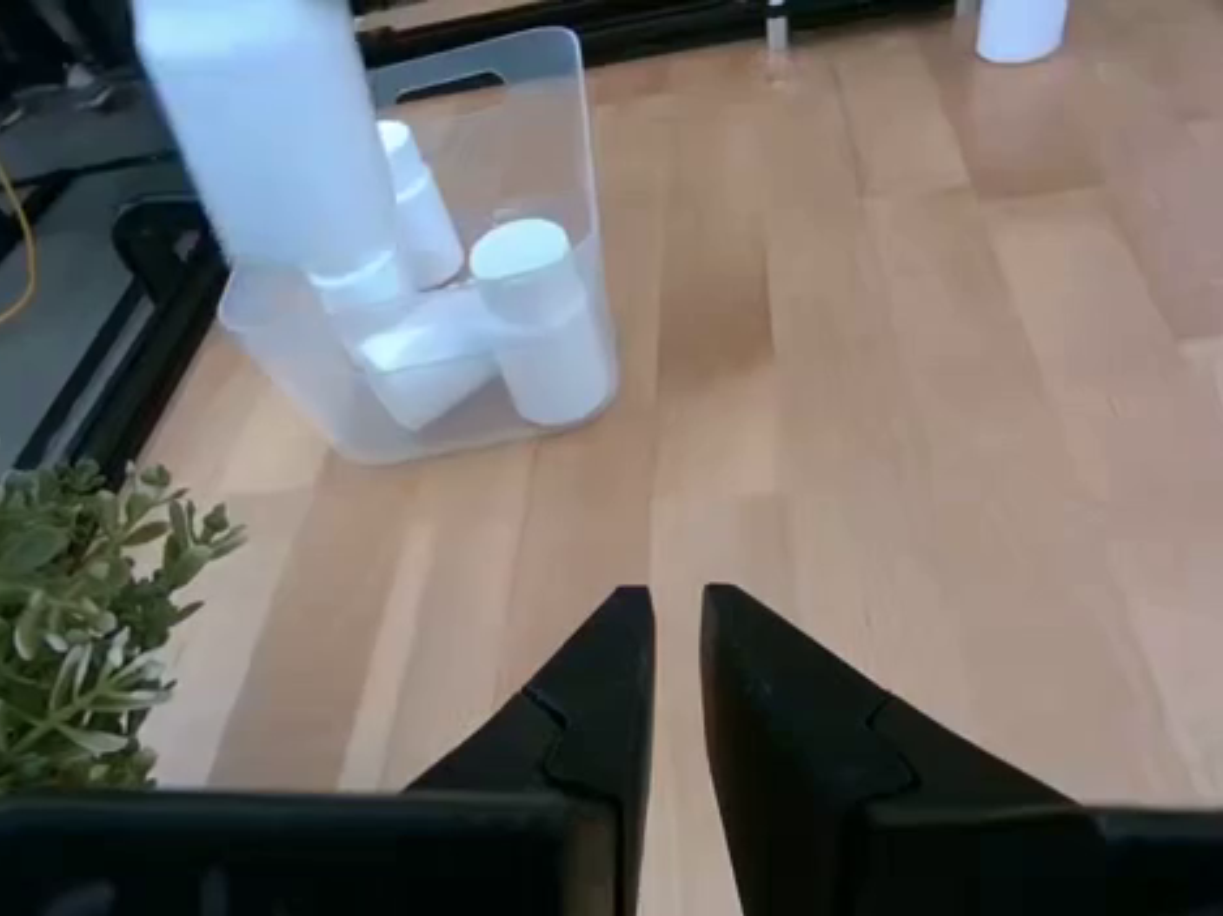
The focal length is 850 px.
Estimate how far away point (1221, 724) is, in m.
0.214
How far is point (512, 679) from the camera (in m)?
0.268
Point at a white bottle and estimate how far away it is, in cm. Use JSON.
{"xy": [254, 61], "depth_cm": 15.2}
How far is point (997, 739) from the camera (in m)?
0.224
